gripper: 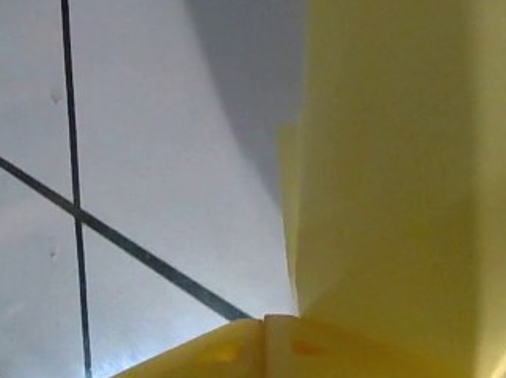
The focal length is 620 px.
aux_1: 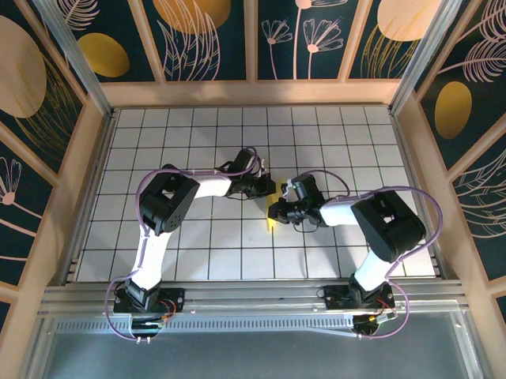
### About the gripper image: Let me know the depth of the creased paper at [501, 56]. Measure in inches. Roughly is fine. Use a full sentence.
Measured from the camera, the creased paper at [501, 56] is 3 inches away.

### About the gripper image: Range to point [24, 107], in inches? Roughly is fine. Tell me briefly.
Point [24, 107] lies at roughly 7 inches from the camera.

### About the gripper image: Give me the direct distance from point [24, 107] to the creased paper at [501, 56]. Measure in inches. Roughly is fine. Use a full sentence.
The estimated distance from the creased paper at [501, 56] to point [24, 107] is 6 inches.

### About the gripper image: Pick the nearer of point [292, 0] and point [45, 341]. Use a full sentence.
In the comparison between point [292, 0] and point [45, 341], the closer to the camera is point [292, 0].

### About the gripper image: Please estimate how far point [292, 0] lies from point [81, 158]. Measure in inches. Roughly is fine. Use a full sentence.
The real-world distance between point [292, 0] and point [81, 158] is approximately 3 inches.

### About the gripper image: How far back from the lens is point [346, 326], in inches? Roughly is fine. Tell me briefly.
The camera's distance to point [346, 326] comes out to 4 inches.

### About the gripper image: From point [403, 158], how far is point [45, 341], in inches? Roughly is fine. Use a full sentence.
Measured in 3D, the distance from point [403, 158] to point [45, 341] is 6 inches.

